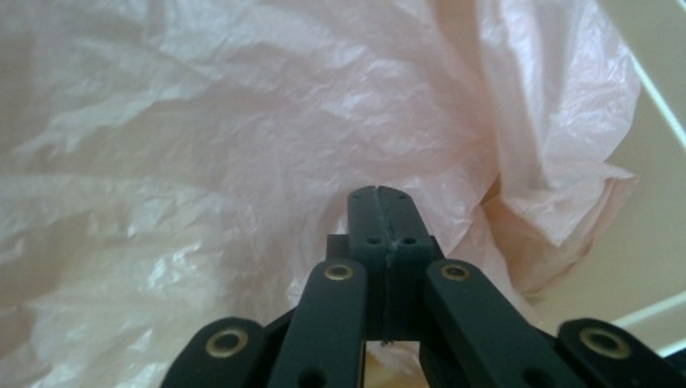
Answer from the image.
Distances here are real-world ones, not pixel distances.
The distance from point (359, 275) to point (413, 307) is 1.9 centimetres.
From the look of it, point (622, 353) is 5.4 centimetres from the camera.
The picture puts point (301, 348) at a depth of 5.4 centimetres.
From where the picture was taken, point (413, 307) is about 8.0 centimetres away.
